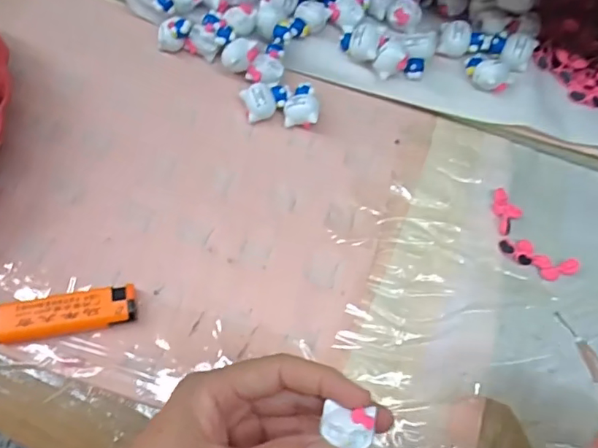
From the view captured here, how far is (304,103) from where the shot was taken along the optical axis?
0.37m

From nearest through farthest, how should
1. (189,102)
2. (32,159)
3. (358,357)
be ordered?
(358,357) < (32,159) < (189,102)

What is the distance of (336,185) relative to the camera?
369mm

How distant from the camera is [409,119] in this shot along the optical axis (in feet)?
1.30

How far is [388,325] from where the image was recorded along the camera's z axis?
1.080ft

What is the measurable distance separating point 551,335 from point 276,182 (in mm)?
202

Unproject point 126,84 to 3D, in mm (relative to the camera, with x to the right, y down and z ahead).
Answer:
(-133, -108, 397)

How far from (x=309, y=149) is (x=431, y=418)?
0.640 ft

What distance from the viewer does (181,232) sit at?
34.4cm

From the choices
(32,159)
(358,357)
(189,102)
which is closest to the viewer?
(358,357)

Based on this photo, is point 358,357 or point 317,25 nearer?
point 358,357

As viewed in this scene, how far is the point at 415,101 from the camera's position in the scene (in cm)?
39.2

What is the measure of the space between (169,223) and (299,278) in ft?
0.31

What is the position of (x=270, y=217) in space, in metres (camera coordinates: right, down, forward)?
(-0.020, -0.005, 0.356)

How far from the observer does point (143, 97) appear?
1.290 ft

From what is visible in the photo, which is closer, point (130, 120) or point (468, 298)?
point (468, 298)

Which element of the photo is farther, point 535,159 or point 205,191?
point 535,159

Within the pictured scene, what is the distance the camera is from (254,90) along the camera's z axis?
1.225ft

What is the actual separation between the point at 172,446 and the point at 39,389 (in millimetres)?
122

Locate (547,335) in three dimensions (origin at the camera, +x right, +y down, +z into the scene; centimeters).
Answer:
(15.4, 6.9, 33.4)

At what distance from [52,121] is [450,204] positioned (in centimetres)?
29.3

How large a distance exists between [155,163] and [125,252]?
0.229 ft

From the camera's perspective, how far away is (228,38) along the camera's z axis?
0.38m
